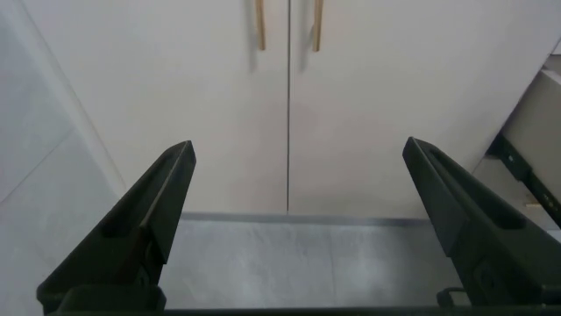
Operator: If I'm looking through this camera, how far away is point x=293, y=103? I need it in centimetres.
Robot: 51.3
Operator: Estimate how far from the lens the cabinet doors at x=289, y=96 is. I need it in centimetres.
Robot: 50.5
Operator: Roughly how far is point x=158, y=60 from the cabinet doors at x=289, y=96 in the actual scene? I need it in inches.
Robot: 8.8
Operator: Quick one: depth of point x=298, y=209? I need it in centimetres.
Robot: 74.9
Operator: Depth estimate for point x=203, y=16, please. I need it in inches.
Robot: 16.1
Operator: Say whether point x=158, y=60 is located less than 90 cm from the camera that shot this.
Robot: Yes.
